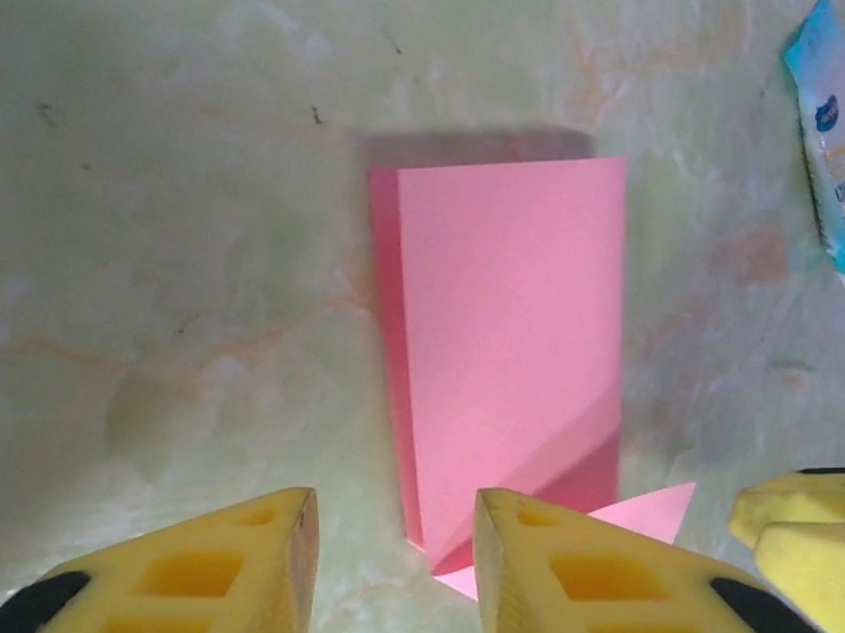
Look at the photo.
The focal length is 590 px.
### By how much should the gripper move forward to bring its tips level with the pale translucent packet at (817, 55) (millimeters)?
284 mm

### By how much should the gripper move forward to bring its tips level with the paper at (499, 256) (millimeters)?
70 mm

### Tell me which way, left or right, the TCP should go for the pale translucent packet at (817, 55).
right

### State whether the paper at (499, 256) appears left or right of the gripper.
right

